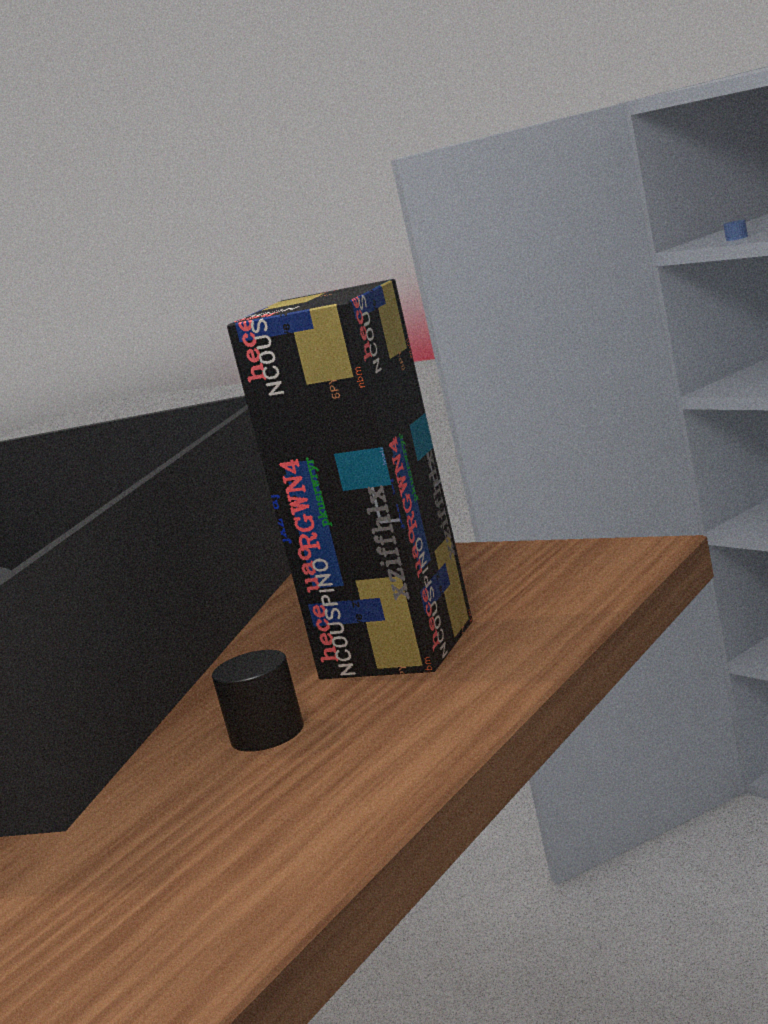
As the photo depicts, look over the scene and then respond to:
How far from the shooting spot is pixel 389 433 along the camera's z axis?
0.694 metres

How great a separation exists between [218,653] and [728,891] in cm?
99.8

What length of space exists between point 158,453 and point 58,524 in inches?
4.18

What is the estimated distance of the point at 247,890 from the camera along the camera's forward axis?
0.544 meters

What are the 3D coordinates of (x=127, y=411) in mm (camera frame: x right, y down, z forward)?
(-1205, -472, 6390)

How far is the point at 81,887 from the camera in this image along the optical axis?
578 mm

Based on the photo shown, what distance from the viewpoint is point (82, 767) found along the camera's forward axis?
65.6cm

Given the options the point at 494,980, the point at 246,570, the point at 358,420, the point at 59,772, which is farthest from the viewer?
the point at 494,980

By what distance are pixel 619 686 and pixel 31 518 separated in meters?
0.881

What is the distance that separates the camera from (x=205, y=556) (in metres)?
0.822

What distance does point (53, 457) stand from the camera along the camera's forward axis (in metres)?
1.025

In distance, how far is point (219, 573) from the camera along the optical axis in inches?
32.97

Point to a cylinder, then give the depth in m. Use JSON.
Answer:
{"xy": [258, 700], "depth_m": 0.665}

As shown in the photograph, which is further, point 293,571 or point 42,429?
point 42,429

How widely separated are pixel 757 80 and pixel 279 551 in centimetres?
83.0

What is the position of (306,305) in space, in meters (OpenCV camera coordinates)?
(-0.040, -0.105, 0.694)

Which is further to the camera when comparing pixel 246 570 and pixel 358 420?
pixel 246 570

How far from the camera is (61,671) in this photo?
651mm
